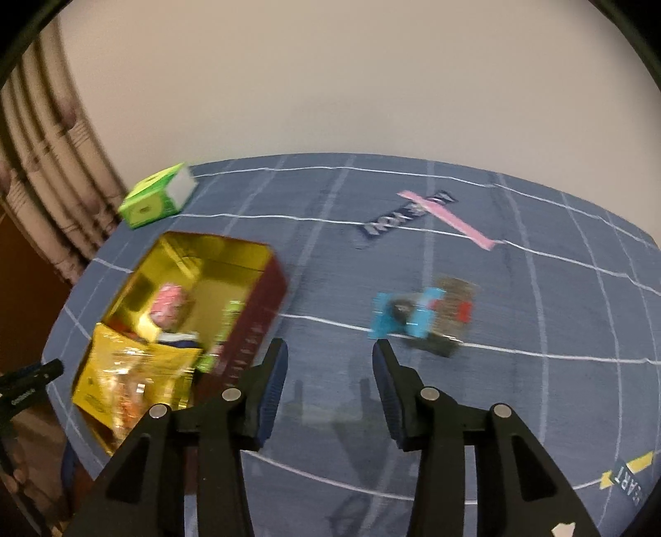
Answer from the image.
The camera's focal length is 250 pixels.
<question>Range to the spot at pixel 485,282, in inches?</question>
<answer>About 8.4 in from the camera.</answer>
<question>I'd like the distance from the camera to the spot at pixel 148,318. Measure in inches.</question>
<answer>I'd estimate 9.7 in.</answer>
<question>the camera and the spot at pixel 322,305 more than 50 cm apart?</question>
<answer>No.</answer>
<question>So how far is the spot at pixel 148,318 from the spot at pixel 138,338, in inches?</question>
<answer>It's about 1.4 in.</answer>
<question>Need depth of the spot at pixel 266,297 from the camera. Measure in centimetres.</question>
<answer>Estimated at 20.6 cm.</answer>
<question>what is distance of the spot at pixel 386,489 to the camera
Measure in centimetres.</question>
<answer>The depth is 12.8 cm.</answer>
